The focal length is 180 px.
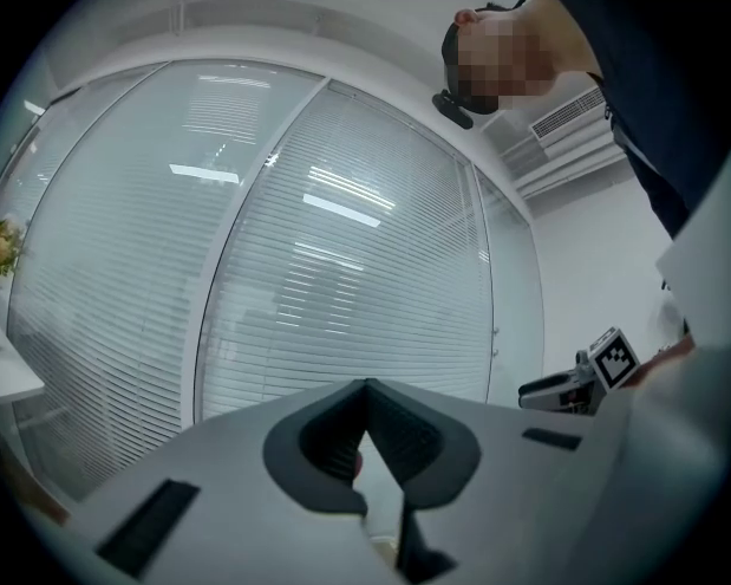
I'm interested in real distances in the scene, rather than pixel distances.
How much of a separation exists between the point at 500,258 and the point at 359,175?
2.649 ft

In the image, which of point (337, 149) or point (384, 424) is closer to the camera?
point (384, 424)

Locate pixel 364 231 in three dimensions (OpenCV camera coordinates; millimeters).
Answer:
(-3, -172, 482)

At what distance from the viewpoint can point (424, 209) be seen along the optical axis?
60.0cm

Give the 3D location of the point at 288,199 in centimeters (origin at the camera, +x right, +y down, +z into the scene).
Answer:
(-19.2, -23.6, 39.8)

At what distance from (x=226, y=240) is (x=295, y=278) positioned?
0.182m

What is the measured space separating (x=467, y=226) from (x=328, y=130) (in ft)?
2.189

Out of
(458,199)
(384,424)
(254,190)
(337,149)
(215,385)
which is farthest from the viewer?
(458,199)

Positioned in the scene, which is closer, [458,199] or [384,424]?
[384,424]

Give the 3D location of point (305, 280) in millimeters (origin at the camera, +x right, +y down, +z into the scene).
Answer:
(-141, -28, 403)

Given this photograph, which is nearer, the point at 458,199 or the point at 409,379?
the point at 409,379

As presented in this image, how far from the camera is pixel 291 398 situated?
0.074 meters

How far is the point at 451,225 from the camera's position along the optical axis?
0.659 m

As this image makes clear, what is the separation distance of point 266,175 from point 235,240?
193 millimetres

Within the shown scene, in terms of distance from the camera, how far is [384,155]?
55.8cm

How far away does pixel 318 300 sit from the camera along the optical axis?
16.24 inches

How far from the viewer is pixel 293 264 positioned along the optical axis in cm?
39.4

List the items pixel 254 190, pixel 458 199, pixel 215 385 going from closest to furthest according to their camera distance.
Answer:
pixel 215 385
pixel 254 190
pixel 458 199

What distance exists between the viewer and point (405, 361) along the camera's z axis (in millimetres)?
496

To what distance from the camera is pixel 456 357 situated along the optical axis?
58.5cm

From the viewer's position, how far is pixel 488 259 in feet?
2.467

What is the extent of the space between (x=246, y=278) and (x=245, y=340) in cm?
13.7

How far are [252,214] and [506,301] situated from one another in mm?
1102
